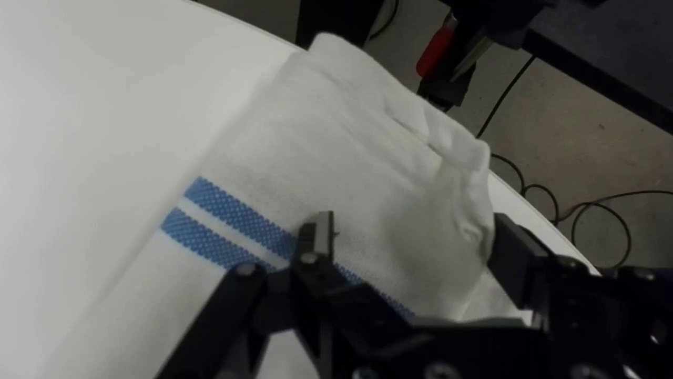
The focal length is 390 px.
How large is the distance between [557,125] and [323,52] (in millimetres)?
1134

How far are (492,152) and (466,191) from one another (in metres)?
0.969

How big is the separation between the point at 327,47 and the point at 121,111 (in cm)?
9.4

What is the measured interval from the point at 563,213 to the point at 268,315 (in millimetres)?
1158

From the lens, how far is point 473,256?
0.172 metres

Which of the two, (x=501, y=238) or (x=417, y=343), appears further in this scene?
(x=501, y=238)

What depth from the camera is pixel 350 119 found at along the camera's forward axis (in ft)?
0.562

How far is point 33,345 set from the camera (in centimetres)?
14.9

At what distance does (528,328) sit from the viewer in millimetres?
96

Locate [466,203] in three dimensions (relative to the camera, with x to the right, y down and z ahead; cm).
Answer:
(5.8, 0.6, 17.3)

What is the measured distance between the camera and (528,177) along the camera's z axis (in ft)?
3.514

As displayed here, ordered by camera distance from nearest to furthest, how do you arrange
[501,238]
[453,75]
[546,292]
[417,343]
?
[417,343] → [546,292] → [501,238] → [453,75]

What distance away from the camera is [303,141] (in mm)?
165

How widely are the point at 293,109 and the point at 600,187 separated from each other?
121.2 centimetres

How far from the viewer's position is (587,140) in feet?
3.652

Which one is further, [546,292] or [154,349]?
[154,349]

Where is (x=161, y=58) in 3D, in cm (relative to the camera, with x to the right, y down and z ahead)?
(-7.9, -5.9, 17.3)

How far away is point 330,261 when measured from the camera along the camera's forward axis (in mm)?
125

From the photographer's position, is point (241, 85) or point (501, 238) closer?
point (501, 238)

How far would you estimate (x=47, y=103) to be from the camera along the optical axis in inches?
6.41

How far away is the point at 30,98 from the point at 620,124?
1.382m

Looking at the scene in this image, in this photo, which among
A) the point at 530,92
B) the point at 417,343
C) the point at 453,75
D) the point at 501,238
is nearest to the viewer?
the point at 417,343

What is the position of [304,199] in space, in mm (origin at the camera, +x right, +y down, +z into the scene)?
(-14, 4, 161)
